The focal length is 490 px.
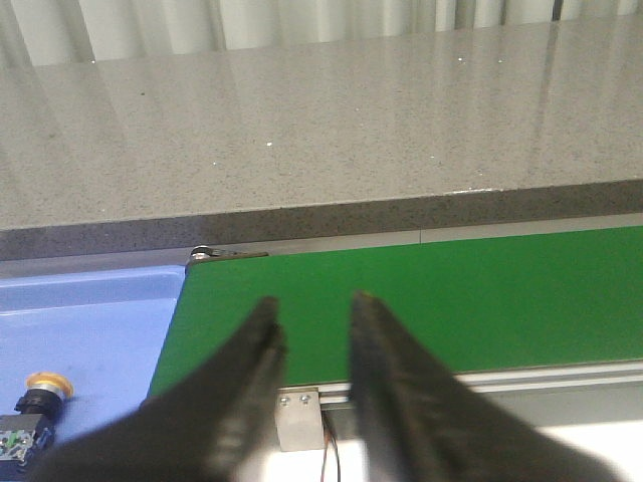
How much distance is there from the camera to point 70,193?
1.824ft

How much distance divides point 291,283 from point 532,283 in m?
0.201

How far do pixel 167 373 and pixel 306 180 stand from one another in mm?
252

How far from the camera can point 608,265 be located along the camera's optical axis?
416 millimetres

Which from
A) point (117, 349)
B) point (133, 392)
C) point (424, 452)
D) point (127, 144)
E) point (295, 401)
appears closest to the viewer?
point (424, 452)

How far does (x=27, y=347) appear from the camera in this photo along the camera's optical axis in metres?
0.490

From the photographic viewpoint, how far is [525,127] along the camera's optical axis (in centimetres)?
60.4

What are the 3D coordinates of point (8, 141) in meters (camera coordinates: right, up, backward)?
(-0.444, 0.110, -0.703)

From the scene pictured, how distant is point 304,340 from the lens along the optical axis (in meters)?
0.376

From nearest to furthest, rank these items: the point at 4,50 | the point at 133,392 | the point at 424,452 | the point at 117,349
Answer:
the point at 424,452 → the point at 133,392 → the point at 117,349 → the point at 4,50

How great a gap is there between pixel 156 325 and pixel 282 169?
8.48 inches

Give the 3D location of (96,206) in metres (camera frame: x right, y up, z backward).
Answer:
(-0.239, 0.013, -0.525)

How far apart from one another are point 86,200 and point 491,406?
0.547 m

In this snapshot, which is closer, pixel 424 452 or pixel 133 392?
pixel 424 452

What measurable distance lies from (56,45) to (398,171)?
0.876m

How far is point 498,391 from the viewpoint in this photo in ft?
1.152

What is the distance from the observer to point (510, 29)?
1.012 metres

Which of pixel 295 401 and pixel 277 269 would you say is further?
pixel 277 269

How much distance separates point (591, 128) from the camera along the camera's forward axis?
0.586 meters

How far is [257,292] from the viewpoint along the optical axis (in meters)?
0.426

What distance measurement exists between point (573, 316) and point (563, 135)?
28.1 centimetres

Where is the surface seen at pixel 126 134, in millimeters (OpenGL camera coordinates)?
(-274, 118, -691)

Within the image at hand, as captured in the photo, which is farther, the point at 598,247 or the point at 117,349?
the point at 117,349
